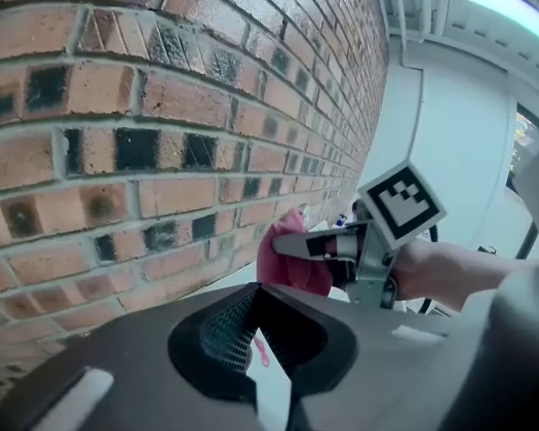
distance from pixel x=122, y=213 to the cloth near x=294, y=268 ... 221 mm.
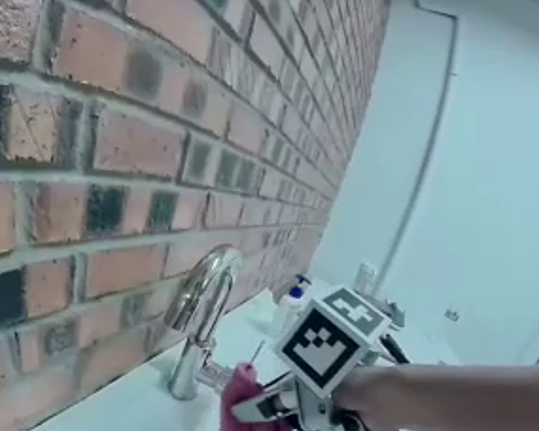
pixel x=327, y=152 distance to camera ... 1009 mm.
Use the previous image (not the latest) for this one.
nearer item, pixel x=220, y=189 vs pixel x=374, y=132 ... Pixel x=220, y=189.
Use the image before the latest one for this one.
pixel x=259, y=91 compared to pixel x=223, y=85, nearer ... Pixel x=223, y=85.
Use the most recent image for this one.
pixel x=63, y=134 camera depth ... 166 mm.
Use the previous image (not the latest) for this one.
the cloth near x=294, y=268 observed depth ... 196 mm.
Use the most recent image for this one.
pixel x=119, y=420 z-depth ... 248 mm.
